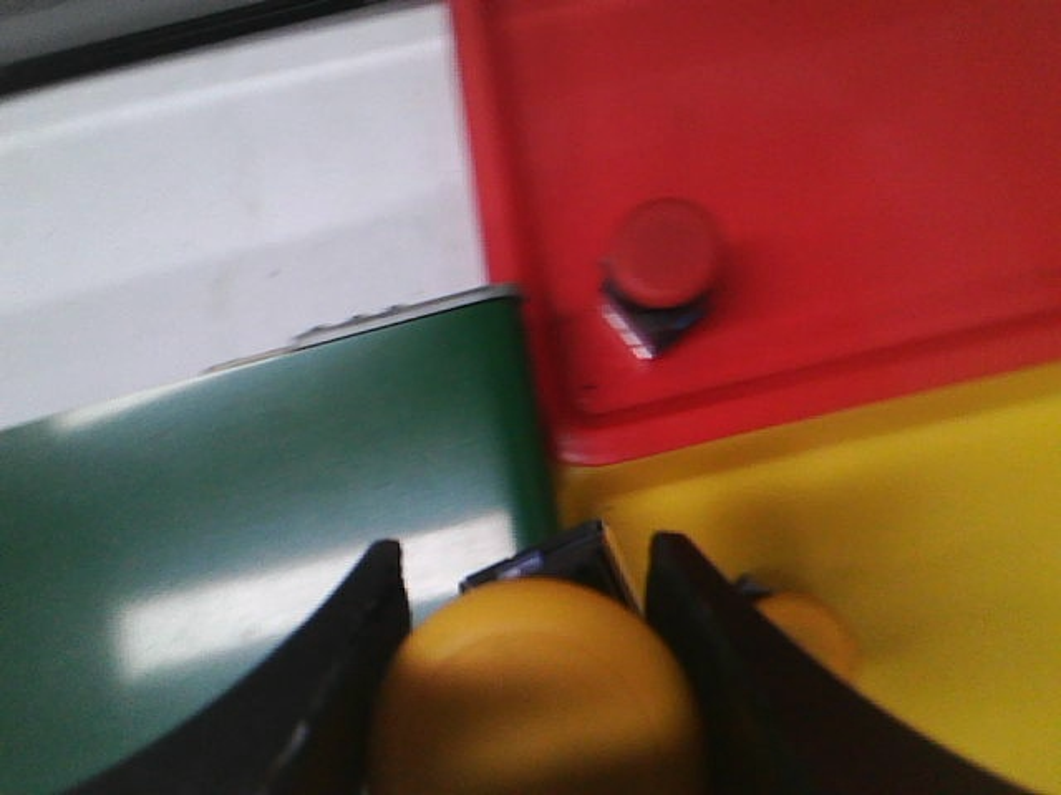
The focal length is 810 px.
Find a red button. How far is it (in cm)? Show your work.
Location: (665, 260)
Edge pixels: (641, 306), (692, 203)
Size in the image = √((692 - 641)² + (306 - 203)²) = 115 px
Real size ≈ 3.8 cm
Depth = focal length × real size / size in the image = 810 × 3.8 / 115 = 26.8 cm
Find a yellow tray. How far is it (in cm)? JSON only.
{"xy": [907, 512], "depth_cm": 32.2}
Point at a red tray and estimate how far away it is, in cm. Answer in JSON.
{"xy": [867, 148], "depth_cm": 35.5}
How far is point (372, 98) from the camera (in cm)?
38.1
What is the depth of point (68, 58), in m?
0.39
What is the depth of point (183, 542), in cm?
27.5
